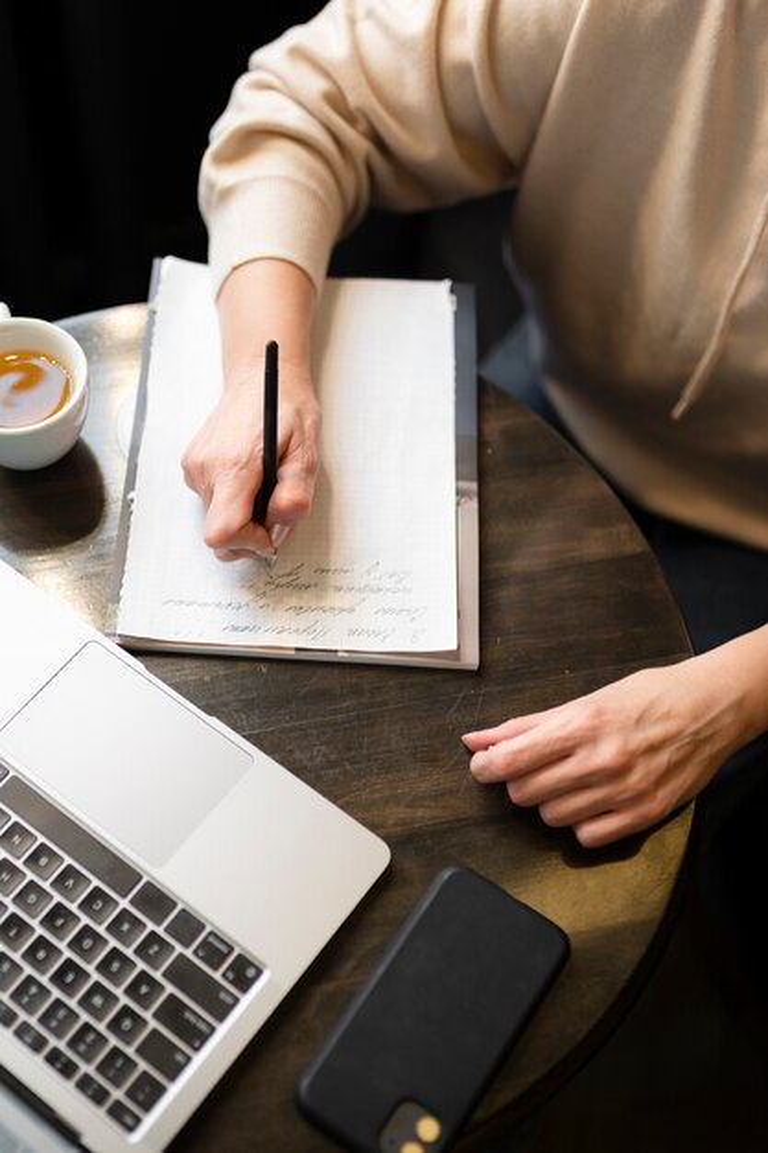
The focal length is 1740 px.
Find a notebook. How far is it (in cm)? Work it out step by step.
Location: (361, 503)
Opposite edges: (210, 651), (446, 282)
Apparent size = √((446 - 210)² + (651 - 282)²) = 438 px
Real size ≈ 22.6 cm
Distance = focal length × real size / apparent size = 1740 × 22.6 / 438 = 89.8 cm
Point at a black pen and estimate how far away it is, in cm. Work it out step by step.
Location: (269, 433)
Opposite edges: (262, 524), (273, 341)
Apparent size = √((273 - 262)² + (524 - 341)²) = 183 px
Real size ≈ 9.0 cm
Distance = focal length × real size / apparent size = 1740 × 9.0 / 183 = 85.6 cm
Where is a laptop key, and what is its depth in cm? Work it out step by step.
Location: (201, 988)
Opposite edges: (170, 964), (231, 1012)
Apparent size = √((231 - 170)² + (1012 - 964)²) = 78 px
Real size ≈ 3.4 cm
Distance = focal length × real size / apparent size = 1740 × 3.4 / 78 = 75.8 cm
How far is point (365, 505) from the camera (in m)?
0.90
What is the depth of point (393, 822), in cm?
82.9
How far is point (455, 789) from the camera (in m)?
0.84
